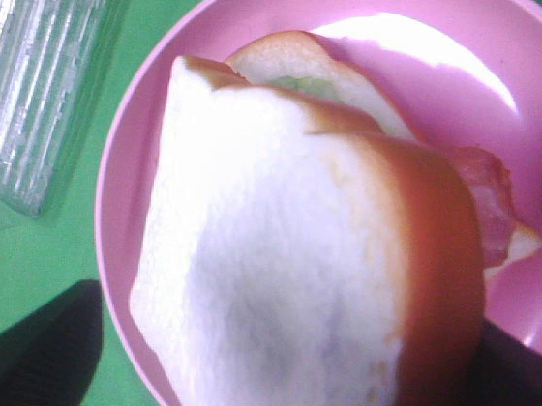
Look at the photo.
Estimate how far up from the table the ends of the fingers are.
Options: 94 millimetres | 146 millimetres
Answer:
94 millimetres
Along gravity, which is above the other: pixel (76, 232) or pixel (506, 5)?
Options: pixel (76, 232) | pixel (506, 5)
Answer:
pixel (506, 5)
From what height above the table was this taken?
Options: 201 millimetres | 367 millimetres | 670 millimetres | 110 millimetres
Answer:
201 millimetres
